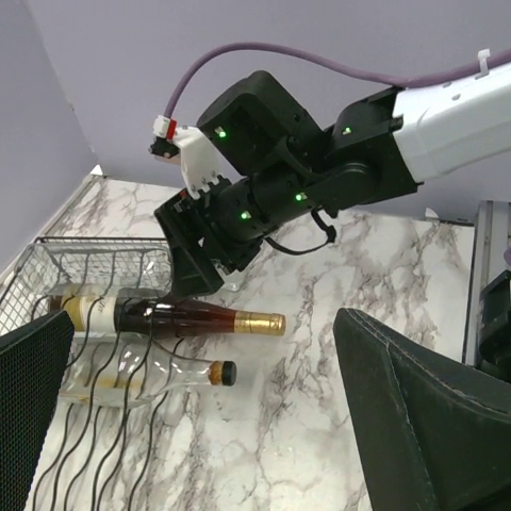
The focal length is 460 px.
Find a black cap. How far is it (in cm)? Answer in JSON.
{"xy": [228, 373], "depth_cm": 52.2}
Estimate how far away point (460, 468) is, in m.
0.074
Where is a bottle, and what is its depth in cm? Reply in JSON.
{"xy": [168, 372], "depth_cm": 56.7}
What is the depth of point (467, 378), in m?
0.089
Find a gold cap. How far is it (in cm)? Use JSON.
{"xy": [262, 324], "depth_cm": 58.2}
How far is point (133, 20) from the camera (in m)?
0.722
